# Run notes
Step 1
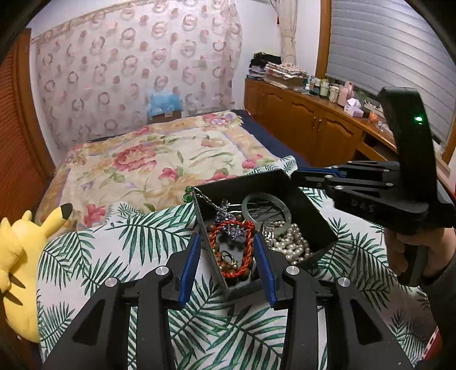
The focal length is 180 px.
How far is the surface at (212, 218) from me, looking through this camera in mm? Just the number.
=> 226
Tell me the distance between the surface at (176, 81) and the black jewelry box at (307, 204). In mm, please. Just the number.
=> 1898
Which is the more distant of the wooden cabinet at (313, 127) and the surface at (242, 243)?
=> wooden cabinet at (313, 127)
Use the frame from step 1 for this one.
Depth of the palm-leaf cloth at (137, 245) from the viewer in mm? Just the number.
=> 203
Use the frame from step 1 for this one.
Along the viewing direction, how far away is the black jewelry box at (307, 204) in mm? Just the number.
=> 199
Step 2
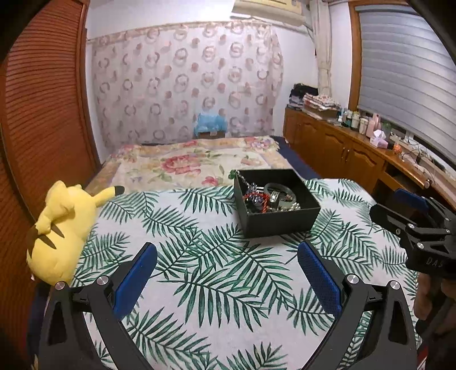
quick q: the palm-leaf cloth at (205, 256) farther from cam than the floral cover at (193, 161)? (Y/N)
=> N.
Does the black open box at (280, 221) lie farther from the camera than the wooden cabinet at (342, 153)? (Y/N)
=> N.
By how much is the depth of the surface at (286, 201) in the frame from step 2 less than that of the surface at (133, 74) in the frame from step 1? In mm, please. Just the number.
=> 903
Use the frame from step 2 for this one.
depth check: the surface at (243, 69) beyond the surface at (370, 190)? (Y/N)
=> Y.
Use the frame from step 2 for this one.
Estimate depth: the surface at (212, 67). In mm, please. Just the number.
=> 1590
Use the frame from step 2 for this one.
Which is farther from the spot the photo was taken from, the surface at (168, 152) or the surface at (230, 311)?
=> surface at (168, 152)
